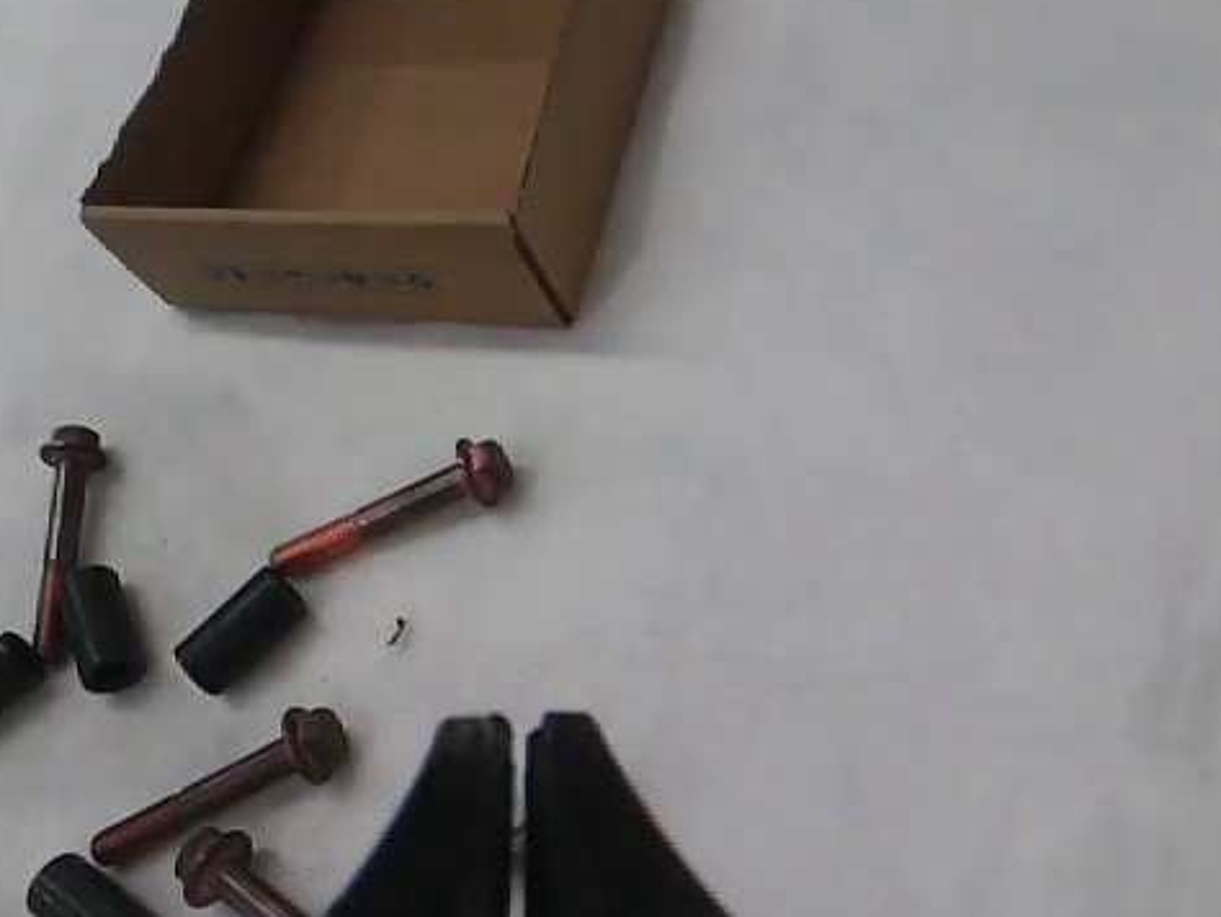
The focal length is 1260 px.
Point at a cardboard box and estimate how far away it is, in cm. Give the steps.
Pixel: (385, 114)
Edges: (159, 71), (640, 94)
Size in pixels = sqrt((640 - 159)**2 + (94 - 71)**2) = 482 px
Real size ~ 16.0 cm
Depth = focal length * real size / size in pixels = 1260 * 16.0 / 482 = 41.8 cm
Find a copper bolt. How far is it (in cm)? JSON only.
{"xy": [215, 864], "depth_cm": 30.9}
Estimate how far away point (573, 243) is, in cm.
36.3
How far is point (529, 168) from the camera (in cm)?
34.4
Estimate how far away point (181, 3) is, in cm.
50.1
